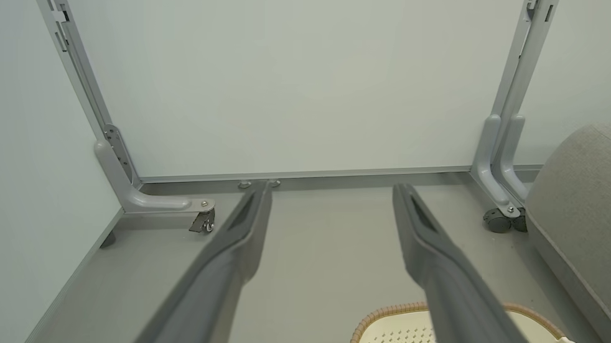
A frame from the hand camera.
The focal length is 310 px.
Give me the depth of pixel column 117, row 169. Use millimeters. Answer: Maybe 708 mm.
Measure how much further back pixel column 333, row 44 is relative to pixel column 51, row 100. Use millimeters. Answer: That's about 128 mm.
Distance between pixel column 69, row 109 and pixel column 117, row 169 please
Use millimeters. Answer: It comes to 164 mm.
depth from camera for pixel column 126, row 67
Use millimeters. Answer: Estimated at 698 mm.
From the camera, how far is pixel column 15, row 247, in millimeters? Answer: Roughly 478 mm.
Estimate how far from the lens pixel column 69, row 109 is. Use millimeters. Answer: I'd say 596 mm.
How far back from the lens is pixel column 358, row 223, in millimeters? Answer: The camera is 795 mm from pixel column 358, row 223.
